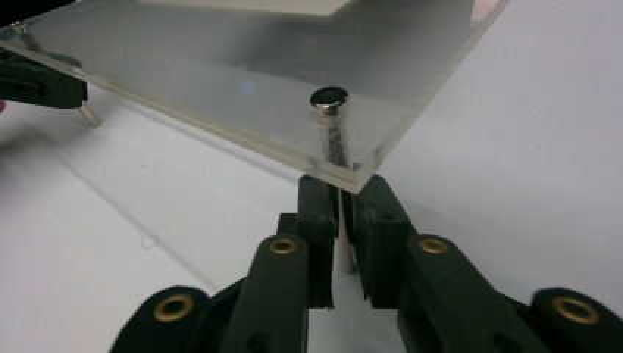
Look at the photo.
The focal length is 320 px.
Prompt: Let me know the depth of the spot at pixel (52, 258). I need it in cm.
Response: 15.8 cm

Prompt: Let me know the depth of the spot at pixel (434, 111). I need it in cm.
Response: 14.6 cm

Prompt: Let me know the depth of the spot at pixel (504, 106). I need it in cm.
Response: 13.7 cm

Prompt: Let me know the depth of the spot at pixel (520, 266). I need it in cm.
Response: 10.0 cm

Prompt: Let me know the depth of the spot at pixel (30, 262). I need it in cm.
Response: 16.1 cm

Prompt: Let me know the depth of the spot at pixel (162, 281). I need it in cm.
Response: 13.3 cm

